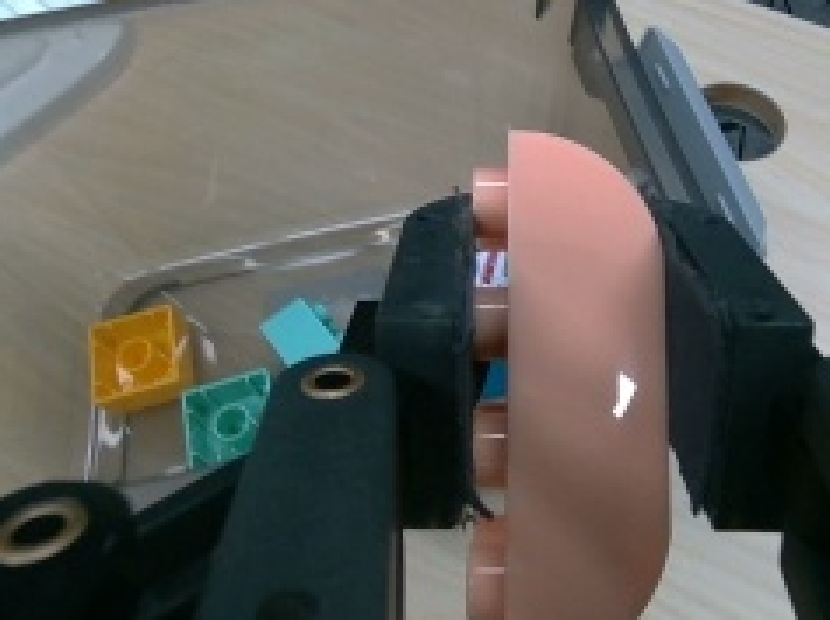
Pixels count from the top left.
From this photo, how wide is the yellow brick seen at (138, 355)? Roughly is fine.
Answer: 4 cm
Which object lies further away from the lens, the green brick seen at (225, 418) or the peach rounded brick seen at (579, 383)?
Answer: the green brick
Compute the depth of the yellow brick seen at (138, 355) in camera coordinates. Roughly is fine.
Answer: 29 cm
